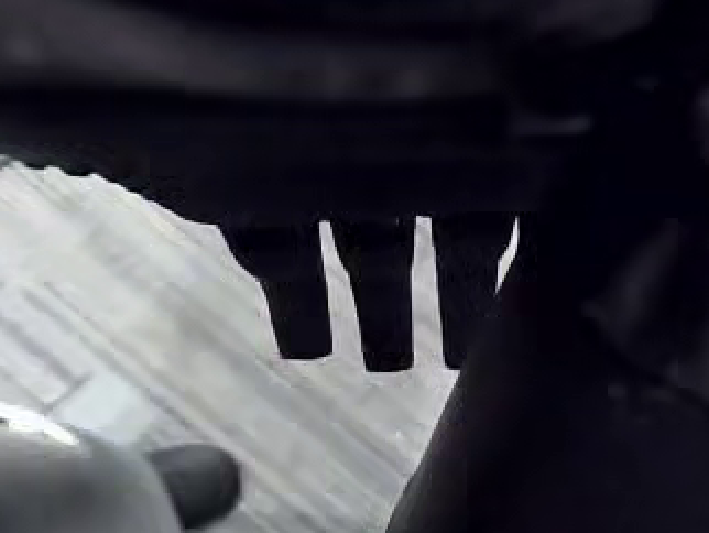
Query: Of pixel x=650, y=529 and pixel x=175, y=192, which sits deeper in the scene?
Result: Pixel x=175, y=192
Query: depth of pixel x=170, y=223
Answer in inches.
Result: 27.5 inches
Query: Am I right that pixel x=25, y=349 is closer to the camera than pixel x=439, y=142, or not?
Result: Nope
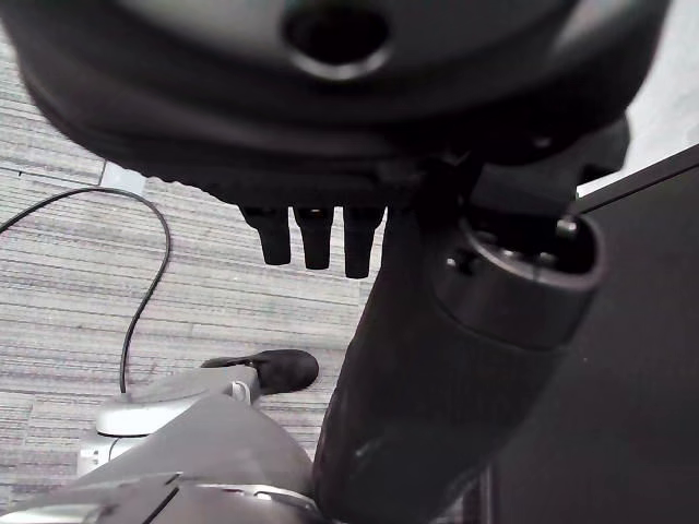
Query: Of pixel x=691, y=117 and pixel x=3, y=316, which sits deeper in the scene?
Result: Pixel x=691, y=117
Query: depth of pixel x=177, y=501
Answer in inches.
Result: 3.8 inches
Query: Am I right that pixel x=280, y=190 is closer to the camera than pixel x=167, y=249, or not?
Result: Yep
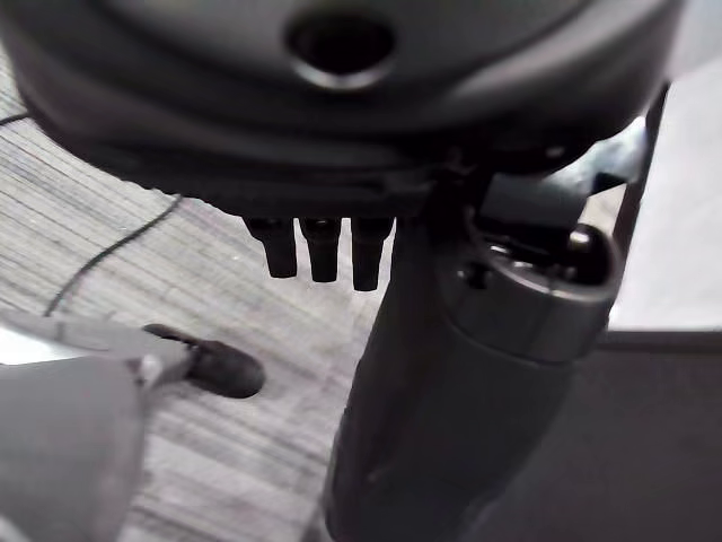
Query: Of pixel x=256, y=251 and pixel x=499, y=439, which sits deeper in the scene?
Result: Pixel x=256, y=251
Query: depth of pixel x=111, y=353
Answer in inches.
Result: 7.3 inches
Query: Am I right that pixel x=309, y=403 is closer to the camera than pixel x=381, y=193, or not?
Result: Nope
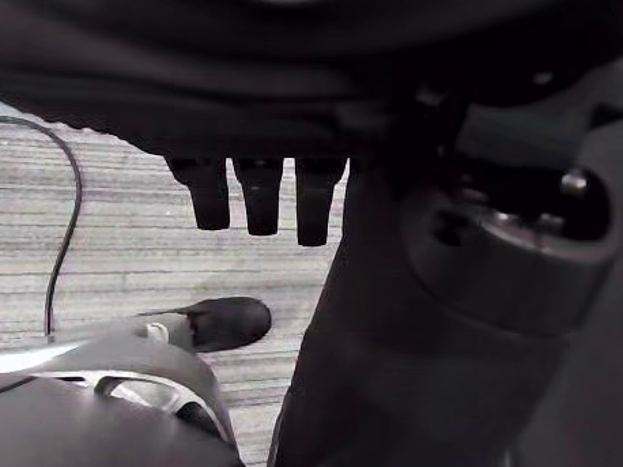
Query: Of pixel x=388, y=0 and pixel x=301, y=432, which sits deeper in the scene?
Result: Pixel x=301, y=432
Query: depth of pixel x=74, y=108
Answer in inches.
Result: 2.4 inches
